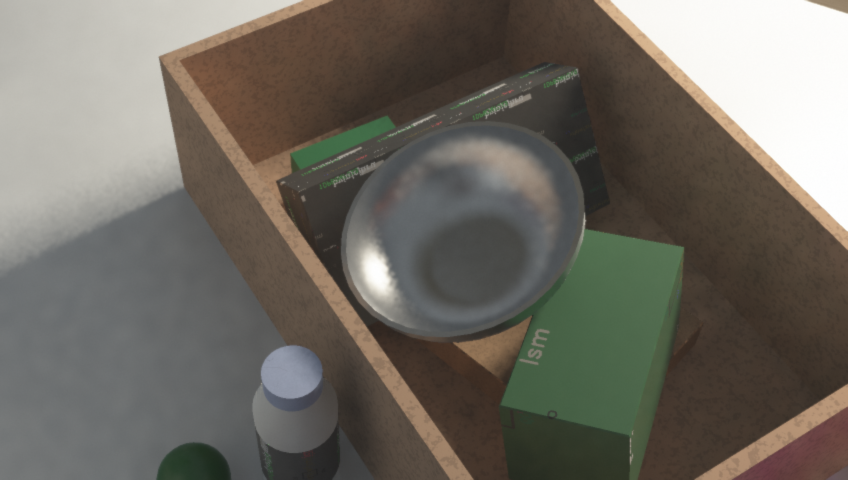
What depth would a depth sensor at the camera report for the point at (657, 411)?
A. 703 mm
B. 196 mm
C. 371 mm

A

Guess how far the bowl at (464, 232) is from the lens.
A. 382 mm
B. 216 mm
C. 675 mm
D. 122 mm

C

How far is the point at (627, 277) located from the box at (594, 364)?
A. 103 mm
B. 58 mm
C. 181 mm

B

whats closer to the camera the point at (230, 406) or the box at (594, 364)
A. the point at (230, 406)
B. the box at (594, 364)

B

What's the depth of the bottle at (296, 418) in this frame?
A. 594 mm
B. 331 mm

A

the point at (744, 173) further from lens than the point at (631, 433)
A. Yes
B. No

A

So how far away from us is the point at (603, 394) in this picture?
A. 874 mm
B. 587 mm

B

